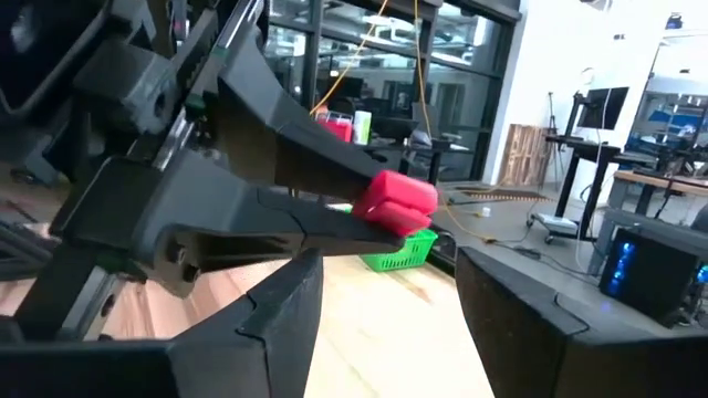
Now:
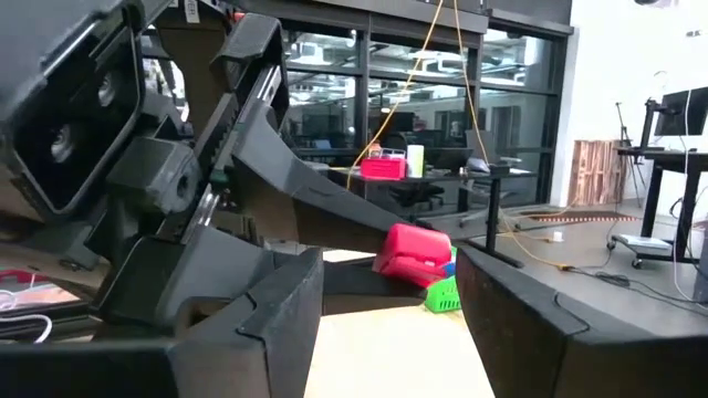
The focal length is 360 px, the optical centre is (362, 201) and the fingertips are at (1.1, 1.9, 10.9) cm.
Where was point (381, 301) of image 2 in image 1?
[359, 246]
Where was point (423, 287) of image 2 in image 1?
[400, 236]
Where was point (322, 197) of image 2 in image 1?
[309, 136]
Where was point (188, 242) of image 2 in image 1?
[167, 167]
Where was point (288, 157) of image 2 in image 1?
[275, 89]
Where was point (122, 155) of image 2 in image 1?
[89, 57]
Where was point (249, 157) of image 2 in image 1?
[235, 83]
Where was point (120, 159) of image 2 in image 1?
[87, 62]
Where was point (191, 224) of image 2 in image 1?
[163, 151]
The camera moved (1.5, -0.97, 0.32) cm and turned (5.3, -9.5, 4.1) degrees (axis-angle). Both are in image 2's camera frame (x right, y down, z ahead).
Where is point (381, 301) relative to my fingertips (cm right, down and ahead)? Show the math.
Match in image 1: (359, 246)
Lens distortion: small
With the camera's turn undone = (359, 246) rotated by (-5.3, 9.5, -4.1) degrees = (424, 279)
Parallax in x = 424 - 381 = 43 px
Pixels from centre = 424 - 362 = 62 px
Depth = (focal length · move right - pixels from centre · move ahead) / parallax = (360 · 1.5 - 62 · 0.32) / 43 = (540 - 19.84) / 43 = 520.16 / 43 = 12.1 cm
Right of the camera = (x - centre x) · depth / focal length = (381 - 362) · 12.1 / 360 = 0.6 cm
Down from the camera = (y - centre y) · depth / focal length = (301 - 201) · 12.1 / 360 = 3.4 cm
From the fingertips = (right, down, depth) - fingertips = (0.6, 3.4, 12.1) - (1.1, 1.9, 10.9) = (-0.5, 1.5, 1.2) cm
Would the fingertips close on that exact spot? no
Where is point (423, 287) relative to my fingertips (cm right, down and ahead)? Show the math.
Match in image 1: (400, 236)
Lens distortion: small
With the camera's turn undone = (400, 236) rotated by (-5.3, 9.5, -4.1) degrees = (467, 267)
Parallax in x = 467 - 423 = 44 px
Pixels from centre = 467 - 362 = 105 px
Depth = (focal length · move right - pixels from centre · move ahead) / parallax = (360 · 1.5 - 105 · 0.32) / 44 = (540 - 33.6) / 44 = 506.4 / 44 = 11.5 cm
Right of the camera = (x - centre x) · depth / focal length = (423 - 362) · 11.5 / 360 = 1.9 cm
Down from the camera = (y - centre y) · depth / focal length = (287 - 201) · 11.5 / 360 = 2.7 cm
From the fingertips = (right, down, depth) - fingertips = (1.9, 2.7, 11.5) - (1.1, 1.9, 10.9) = (0.8, 0.8, 0.6) cm
Would the fingertips close on that exact spot? maybe
